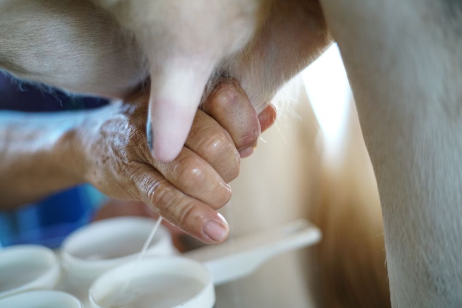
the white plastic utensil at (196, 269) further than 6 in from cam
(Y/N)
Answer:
Y
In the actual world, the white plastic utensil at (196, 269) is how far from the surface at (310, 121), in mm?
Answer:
about 175 mm
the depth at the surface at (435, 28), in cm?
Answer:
about 26.2 cm
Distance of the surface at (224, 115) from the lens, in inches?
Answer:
about 13.3 in
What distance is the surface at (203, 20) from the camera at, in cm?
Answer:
about 28.9 cm
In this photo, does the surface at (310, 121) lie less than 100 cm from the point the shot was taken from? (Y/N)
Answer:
Y
